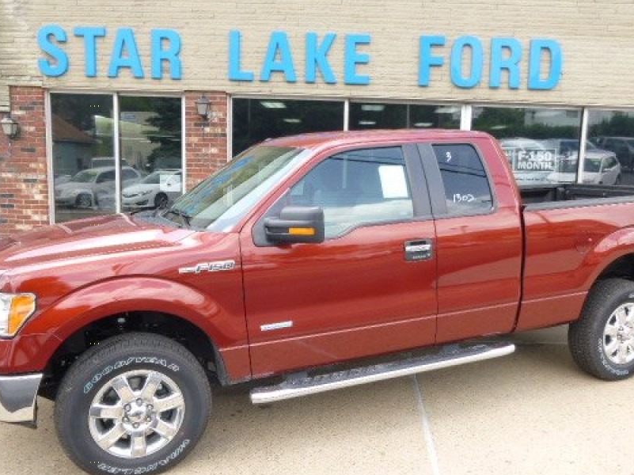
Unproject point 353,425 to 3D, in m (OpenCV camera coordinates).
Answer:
(0.24, 1.26, 3.97)

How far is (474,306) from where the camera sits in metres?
4.05

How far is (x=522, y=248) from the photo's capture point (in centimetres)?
411

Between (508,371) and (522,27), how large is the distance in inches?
187

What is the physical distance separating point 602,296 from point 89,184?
6.54m

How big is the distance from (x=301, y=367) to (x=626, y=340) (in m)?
2.66

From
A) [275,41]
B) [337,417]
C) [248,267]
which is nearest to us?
[248,267]

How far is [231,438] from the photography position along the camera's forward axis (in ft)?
12.6

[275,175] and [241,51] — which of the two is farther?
[241,51]

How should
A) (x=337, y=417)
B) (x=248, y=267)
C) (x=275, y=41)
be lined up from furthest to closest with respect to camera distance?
(x=275, y=41)
(x=337, y=417)
(x=248, y=267)

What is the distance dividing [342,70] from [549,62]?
8.73ft

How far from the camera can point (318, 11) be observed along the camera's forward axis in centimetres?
759

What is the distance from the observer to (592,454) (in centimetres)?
350

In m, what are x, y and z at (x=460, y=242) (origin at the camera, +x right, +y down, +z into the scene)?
(0.94, 0.03, 3.92)

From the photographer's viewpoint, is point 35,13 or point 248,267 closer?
point 248,267

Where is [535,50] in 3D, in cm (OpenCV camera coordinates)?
(278, -238, 758)

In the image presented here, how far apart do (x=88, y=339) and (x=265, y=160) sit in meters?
1.60

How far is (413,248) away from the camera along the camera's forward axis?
3.78m

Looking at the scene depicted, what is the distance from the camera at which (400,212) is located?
386 centimetres

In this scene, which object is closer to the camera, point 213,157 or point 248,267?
point 248,267

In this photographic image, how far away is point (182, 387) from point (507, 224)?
7.79 ft

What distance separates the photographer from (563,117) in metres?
7.93

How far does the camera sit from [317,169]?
12.3 feet
